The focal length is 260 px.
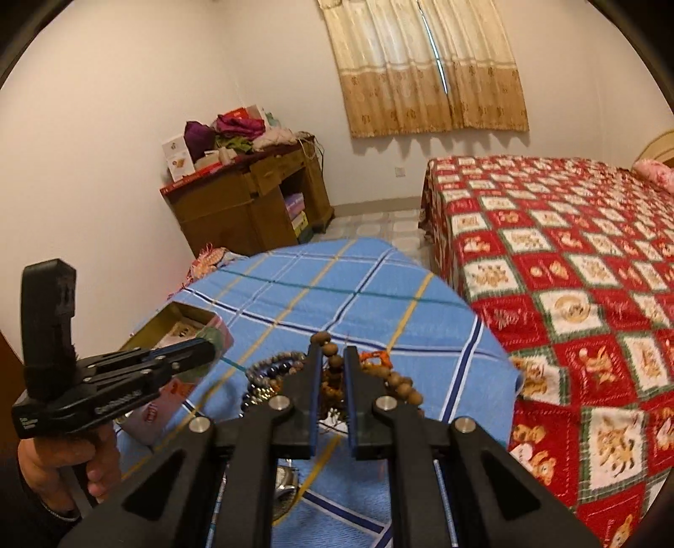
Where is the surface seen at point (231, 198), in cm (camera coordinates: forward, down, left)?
(117.7, -44.7, 48.8)

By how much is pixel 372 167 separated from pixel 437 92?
86.8cm

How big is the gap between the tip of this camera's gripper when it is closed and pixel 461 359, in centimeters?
12.6

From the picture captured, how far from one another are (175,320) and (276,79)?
7.231 feet

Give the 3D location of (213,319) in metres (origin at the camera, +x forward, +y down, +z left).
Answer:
(0.301, 0.040, 0.145)

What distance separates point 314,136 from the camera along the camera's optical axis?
192.1cm

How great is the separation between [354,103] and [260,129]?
2.558ft

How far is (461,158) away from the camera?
966 millimetres

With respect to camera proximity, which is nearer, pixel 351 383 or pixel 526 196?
pixel 351 383

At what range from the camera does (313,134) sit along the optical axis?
1915mm

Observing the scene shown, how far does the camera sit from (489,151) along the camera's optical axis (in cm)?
159.6

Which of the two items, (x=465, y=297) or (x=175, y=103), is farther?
(x=175, y=103)

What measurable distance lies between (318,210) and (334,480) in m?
1.998

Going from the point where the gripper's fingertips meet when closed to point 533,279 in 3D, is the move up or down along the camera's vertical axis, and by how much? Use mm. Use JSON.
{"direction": "up", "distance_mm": 48}

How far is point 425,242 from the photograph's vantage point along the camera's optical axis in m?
1.607

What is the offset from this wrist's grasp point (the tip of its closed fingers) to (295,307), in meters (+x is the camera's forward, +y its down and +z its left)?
(0.218, -0.009, 0.046)

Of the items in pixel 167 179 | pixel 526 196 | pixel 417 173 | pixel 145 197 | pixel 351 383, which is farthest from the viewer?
pixel 417 173

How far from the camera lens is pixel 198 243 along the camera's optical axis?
141.4cm

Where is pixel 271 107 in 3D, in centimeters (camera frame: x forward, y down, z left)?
(180.3, -155.5, 49.7)

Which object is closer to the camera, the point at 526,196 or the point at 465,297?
the point at 465,297

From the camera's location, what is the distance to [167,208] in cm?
126.4

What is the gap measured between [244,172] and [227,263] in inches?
18.72

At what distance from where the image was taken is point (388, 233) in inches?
72.09

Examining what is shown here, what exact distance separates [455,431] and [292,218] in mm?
1696

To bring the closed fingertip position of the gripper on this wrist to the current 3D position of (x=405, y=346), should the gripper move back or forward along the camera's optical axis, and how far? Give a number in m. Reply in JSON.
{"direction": "forward", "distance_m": 0.109}

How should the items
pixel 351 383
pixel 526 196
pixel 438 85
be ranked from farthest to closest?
1. pixel 438 85
2. pixel 526 196
3. pixel 351 383

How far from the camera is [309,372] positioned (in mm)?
97
